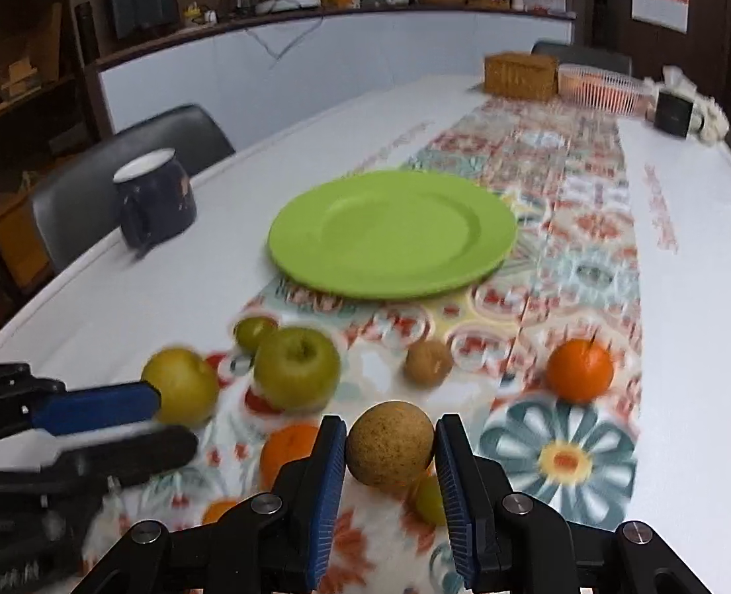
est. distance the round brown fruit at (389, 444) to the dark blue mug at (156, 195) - 39.1 cm
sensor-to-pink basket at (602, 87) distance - 72.4 cm
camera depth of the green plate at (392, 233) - 36.7 cm
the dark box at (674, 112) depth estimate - 61.6 cm
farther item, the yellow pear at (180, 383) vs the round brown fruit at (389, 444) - the yellow pear
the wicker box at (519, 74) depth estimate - 78.1 cm
